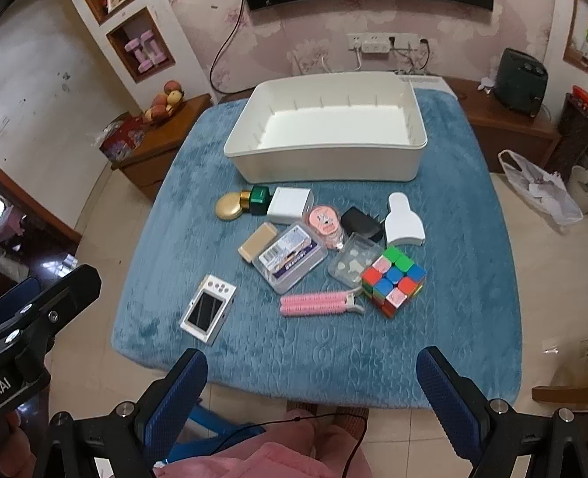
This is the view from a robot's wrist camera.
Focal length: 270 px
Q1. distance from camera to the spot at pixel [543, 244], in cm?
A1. 85.7

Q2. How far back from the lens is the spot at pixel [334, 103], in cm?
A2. 51.9

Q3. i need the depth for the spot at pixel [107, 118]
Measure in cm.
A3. 186.0

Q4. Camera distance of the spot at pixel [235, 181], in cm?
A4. 48.0

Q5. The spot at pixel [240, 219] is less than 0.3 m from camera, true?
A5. No

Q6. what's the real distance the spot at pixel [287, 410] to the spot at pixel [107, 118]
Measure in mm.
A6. 2642

